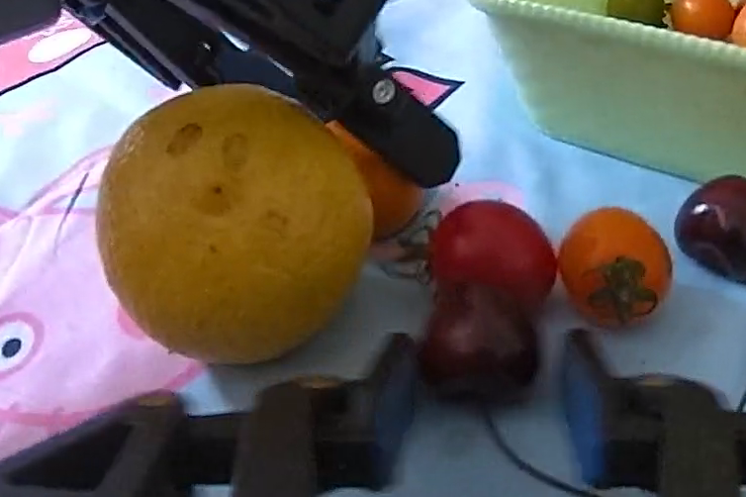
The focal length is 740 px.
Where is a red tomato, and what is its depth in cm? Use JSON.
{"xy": [491, 249], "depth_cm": 16.9}
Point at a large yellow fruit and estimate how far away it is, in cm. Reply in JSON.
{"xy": [233, 225], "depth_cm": 14.4}
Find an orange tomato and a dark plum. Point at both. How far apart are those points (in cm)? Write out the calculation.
Orange tomato: pixel (614, 266), depth ≈ 16.3 cm
Dark plum: pixel (479, 346), depth ≈ 15.1 cm
Difference in the image plane ≈ 3.4 cm
Depth difference = 16.3 - 15.1 = 1.2 cm
Distance = √(difference in the image plane² + depth difference²) = √(3.4² + 1.2²) = 3.6 cm
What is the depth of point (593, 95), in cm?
22.8
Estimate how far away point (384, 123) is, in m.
0.178
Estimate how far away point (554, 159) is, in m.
0.244
